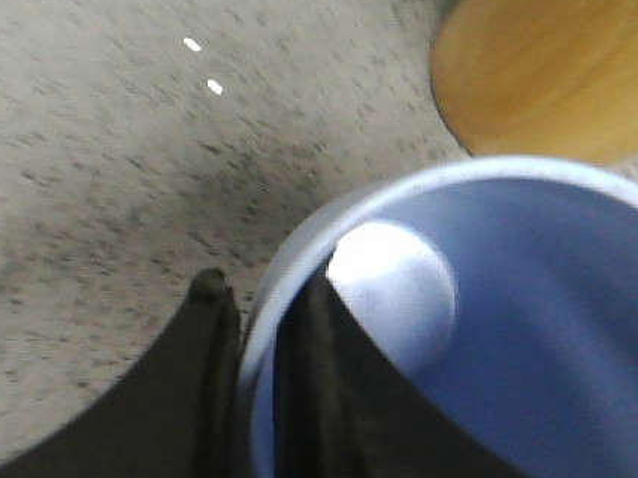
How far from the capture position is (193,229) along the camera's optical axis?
0.24 metres

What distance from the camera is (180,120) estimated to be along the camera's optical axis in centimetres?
24.8

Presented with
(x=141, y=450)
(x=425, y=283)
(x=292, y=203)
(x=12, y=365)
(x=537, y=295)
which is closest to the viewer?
(x=141, y=450)

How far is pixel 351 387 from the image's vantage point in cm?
8.7

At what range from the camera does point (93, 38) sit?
0.809 ft

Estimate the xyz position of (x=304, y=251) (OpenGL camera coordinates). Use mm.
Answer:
(-2, -2, -111)

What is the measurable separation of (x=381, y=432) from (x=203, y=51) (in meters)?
0.20

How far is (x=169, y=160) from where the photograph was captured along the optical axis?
24.5cm

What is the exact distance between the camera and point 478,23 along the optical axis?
0.22 m

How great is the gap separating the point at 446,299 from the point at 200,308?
3.89 inches

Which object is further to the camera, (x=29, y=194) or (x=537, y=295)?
(x=29, y=194)

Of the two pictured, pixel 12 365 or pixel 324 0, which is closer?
pixel 12 365

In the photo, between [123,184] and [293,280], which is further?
[123,184]

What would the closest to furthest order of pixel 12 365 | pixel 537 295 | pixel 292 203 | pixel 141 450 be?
pixel 141 450
pixel 537 295
pixel 12 365
pixel 292 203

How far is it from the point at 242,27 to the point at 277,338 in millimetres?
163

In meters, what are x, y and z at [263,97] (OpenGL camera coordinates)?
(-0.019, 0.050, -0.254)

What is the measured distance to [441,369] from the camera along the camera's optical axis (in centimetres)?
19.1

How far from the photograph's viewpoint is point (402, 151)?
0.26 metres

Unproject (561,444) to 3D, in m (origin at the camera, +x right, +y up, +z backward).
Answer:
(0.048, -0.040, -0.156)

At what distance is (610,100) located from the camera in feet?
0.62

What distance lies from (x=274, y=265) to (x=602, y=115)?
10.9 centimetres

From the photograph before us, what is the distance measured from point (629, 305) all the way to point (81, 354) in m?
0.16
